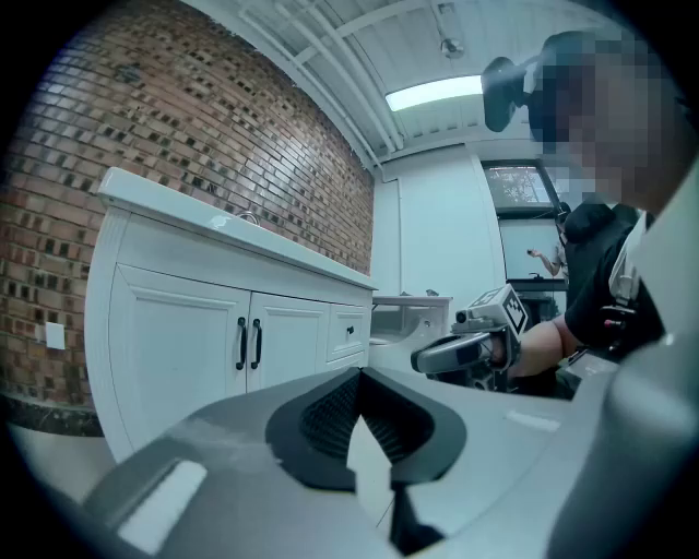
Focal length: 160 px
measured distance the surface at column 334, row 225 to the surface at column 262, row 331 ... 45.6 inches
nearer the camera, the surface at column 422, row 396 or the surface at column 316, row 223 ... the surface at column 422, row 396
the surface at column 422, row 396 / the surface at column 437, row 296 distance ... 42.5 inches
